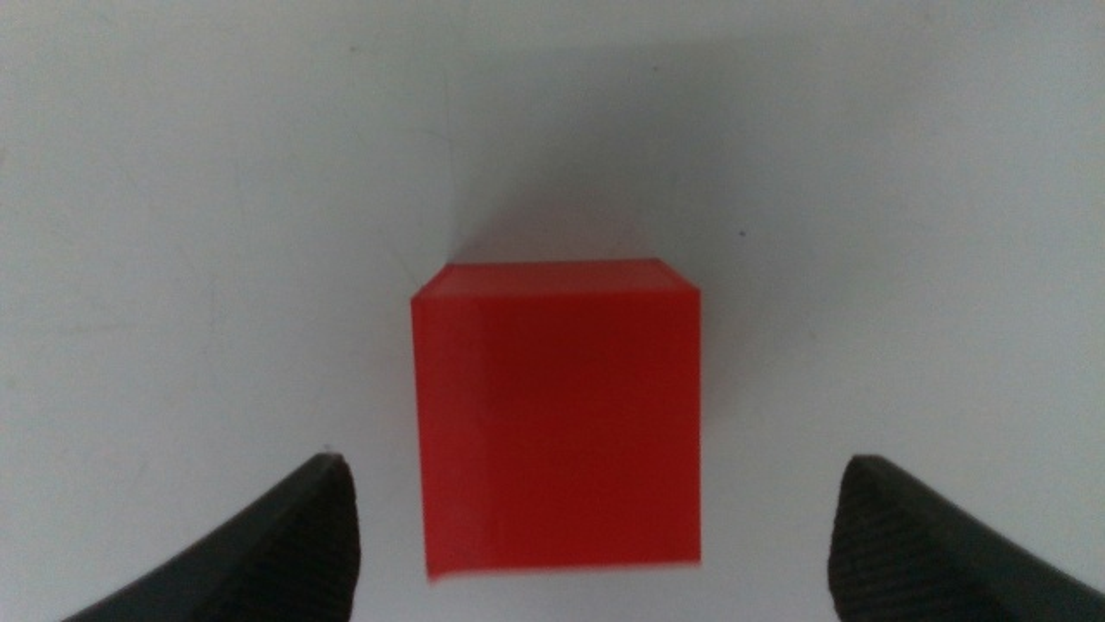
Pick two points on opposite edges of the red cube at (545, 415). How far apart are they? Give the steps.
Physical size ≈ 4.7 cm
Edge pixels: (419, 423), (700, 407)
Size in the image = √((700 − 419)² + (423 − 407)²) = 281 px
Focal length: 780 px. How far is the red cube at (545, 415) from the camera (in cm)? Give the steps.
Depth = focal length × physical size ÷ size in the image = 780 × 4.7 ÷ 281 = 13.0 cm
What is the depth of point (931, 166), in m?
0.172
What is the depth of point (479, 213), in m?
0.171
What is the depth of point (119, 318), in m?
0.173
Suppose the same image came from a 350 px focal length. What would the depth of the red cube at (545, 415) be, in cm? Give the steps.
Depth = focal length × physical size ÷ size in the image = 350 × 4.7 ÷ 281 = 5.9 cm
